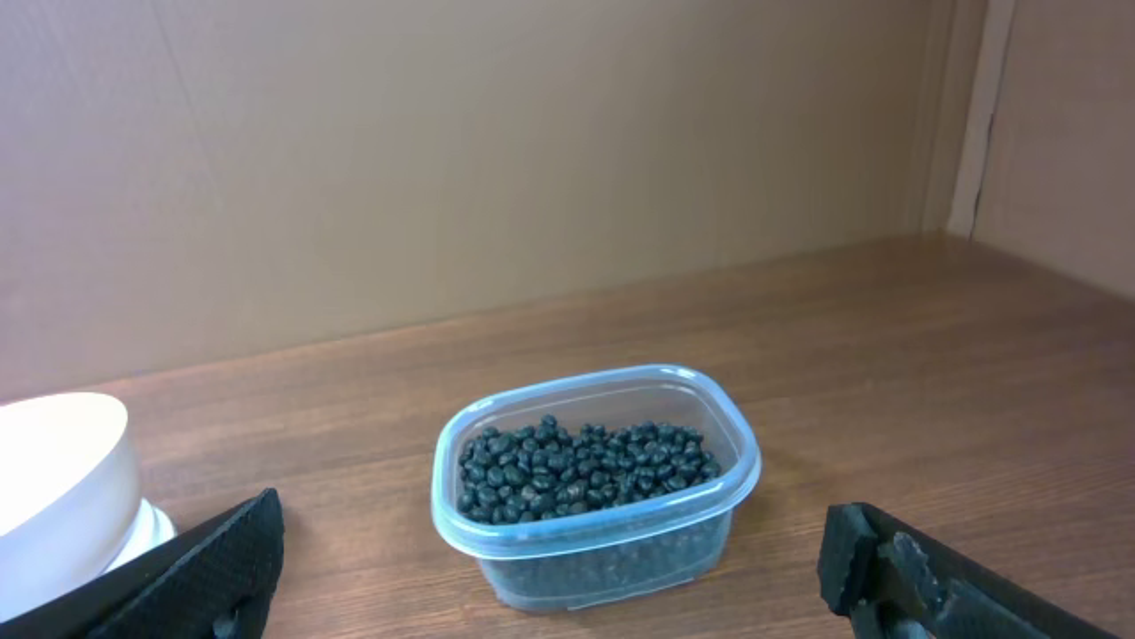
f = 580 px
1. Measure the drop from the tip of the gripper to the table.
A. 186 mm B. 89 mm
A
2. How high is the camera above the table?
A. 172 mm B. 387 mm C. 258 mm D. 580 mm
C
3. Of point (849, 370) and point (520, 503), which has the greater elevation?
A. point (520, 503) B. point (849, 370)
A
